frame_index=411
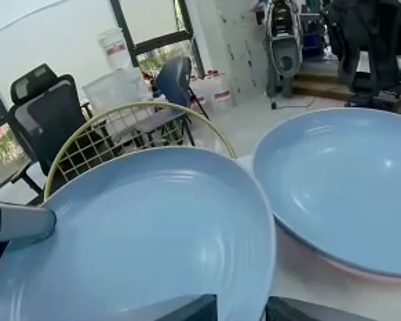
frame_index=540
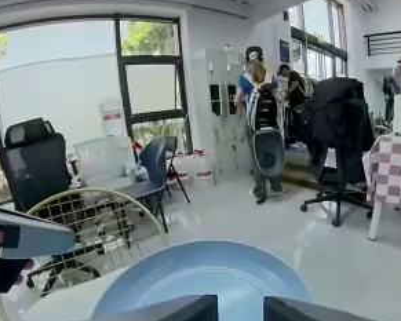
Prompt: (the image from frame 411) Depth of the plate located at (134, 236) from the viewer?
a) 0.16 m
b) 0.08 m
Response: a

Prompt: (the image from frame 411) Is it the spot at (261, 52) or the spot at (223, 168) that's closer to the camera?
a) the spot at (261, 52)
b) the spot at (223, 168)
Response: b

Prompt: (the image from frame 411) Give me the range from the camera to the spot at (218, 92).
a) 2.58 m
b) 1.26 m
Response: a

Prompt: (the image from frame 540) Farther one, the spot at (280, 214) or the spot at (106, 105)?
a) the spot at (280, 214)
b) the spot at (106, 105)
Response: b

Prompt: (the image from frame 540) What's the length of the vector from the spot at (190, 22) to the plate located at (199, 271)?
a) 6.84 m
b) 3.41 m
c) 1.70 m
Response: b

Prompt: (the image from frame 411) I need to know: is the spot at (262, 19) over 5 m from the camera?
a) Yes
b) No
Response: b

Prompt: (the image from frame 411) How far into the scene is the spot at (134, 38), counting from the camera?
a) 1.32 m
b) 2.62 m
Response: b

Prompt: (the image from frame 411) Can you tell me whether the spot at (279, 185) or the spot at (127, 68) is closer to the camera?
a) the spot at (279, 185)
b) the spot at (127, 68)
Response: a

